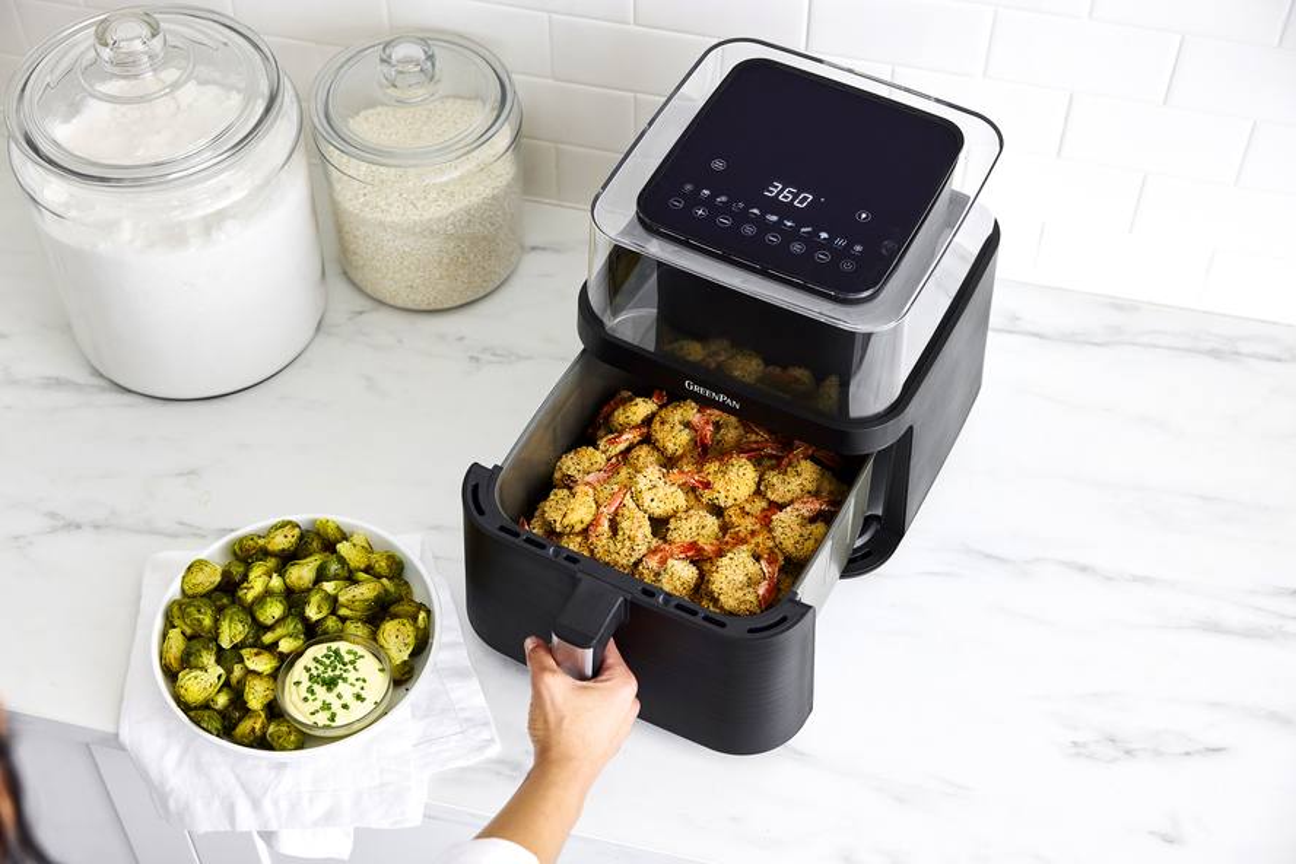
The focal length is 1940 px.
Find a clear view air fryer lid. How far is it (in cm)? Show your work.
Location: (800, 183)
Endpoints: (616, 171), (975, 197)
Apparent size = √((975 − 616)² + (197 − 171)²) = 360 px
Actual size ≈ 24.6 cm
Distance = focal length × actual size / apparent size = 1940 × 24.6 / 360 = 132.6 cm
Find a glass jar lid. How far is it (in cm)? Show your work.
Location: (413, 101)
Endpoints: (311, 107), (515, 94)
Apparent size = √((515 − 311)² + (107 − 94)²) = 204 px
Actual size ≈ 16.0 cm
Distance = focal length × actual size / apparent size = 1940 × 16.0 / 204 = 152.2 cm
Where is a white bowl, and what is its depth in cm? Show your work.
Location: (305, 523)
Endpoints: (153, 677), (434, 590)
Apparent size = √((434 − 153)² + (677 − 590)²) = 294 px
Actual size ≈ 21.4 cm
Distance = focal length × actual size / apparent size = 1940 × 21.4 / 294 = 141.2 cm
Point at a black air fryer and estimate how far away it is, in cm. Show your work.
Location: (807, 361)
Endpoints: (644, 717), (877, 81)
Apparent size = √((877 − 644)² + (717 − 81)²) = 677 px
Actual size ≈ 46.4 cm
Distance = focal length × actual size / apparent size = 1940 × 46.4 / 677 = 133.0 cm
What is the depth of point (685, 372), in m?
1.356
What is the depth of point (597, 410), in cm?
144.4
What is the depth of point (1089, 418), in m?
1.572
